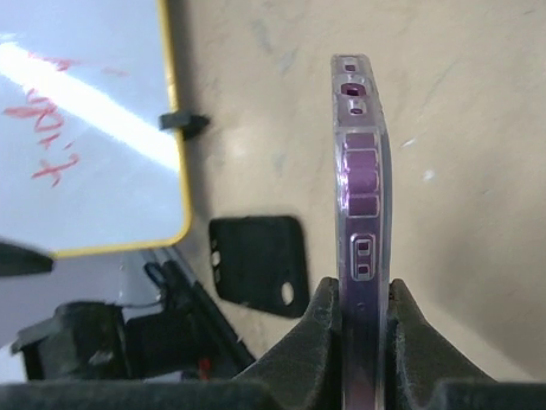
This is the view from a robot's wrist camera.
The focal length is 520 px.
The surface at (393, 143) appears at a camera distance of 27.4 cm.
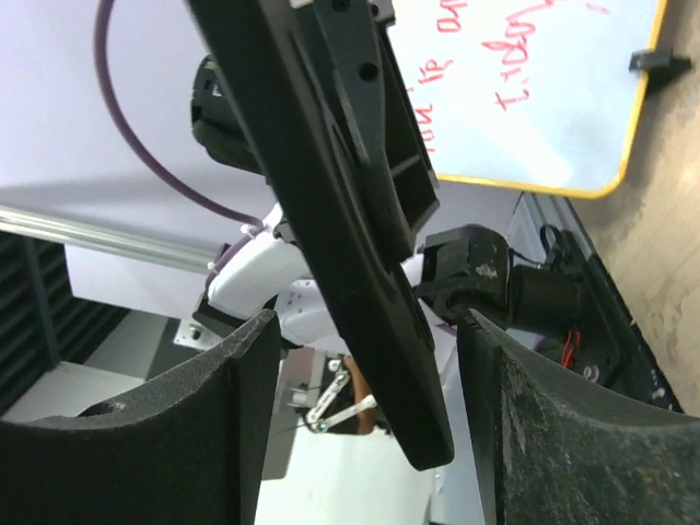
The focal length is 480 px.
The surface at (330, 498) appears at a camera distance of 257.8 cm.
